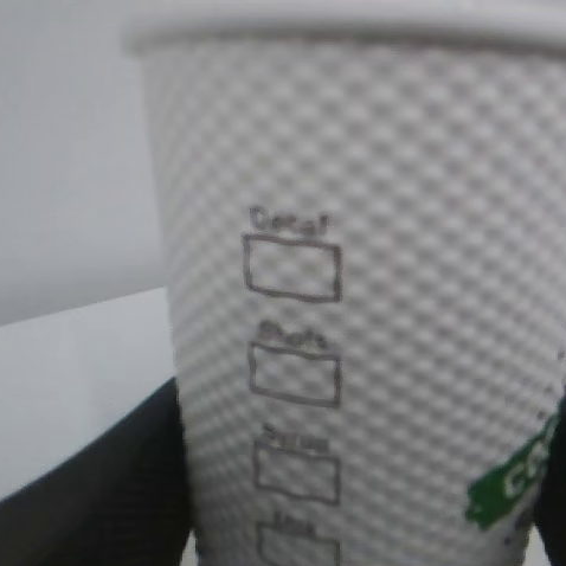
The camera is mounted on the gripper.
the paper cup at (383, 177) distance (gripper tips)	7.3 centimetres
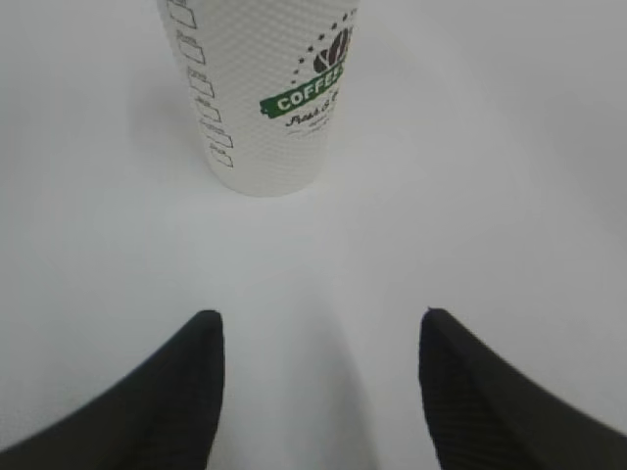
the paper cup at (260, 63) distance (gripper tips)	9.4 centimetres
